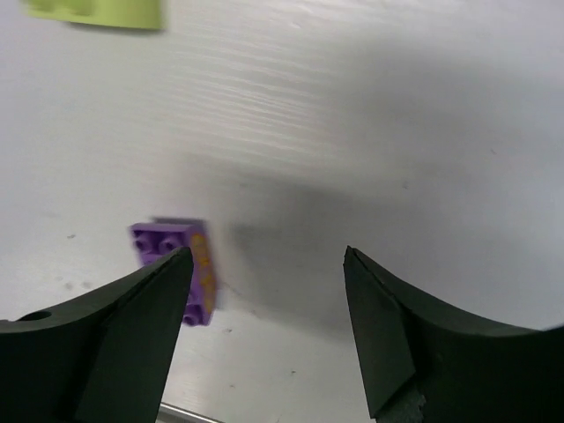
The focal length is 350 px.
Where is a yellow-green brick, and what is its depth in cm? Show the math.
Position in the image: (126, 13)
Endpoints: (29, 14), (161, 14)
Apparent span = 161 - 29 = 132 px
True span ~ 4.8 cm
Depth = focal length * true span / apparent span = 350 * 4.8 / 132 = 12.7 cm
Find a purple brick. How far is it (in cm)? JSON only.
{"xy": [155, 240], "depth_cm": 17.3}
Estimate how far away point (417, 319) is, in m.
0.075
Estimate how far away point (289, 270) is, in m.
0.186
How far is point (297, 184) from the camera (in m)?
0.161
